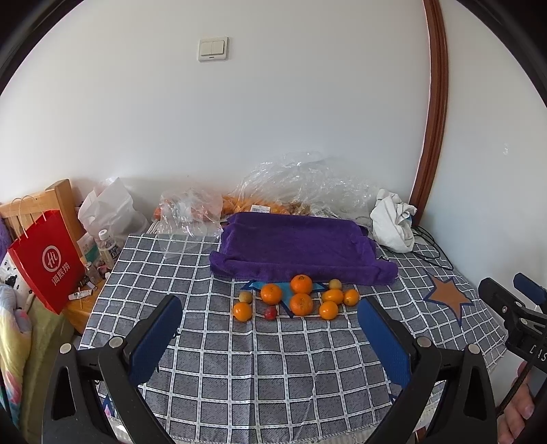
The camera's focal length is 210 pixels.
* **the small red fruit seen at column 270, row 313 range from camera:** 336 mm
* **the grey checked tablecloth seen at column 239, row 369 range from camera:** 260 mm
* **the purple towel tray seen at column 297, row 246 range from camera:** 517 mm
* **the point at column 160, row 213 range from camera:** 501 mm
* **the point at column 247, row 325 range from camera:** 328 mm
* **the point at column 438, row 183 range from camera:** 599 mm
